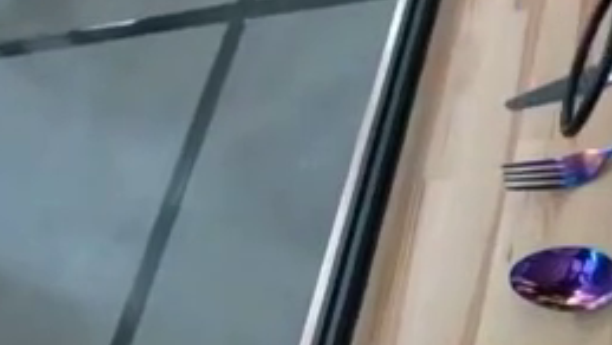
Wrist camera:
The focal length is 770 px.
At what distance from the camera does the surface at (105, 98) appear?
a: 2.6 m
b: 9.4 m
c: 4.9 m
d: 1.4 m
a
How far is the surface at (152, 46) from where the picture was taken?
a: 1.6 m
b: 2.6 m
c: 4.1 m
b
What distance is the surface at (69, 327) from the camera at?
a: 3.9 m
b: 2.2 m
b
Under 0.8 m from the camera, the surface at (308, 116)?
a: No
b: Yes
a
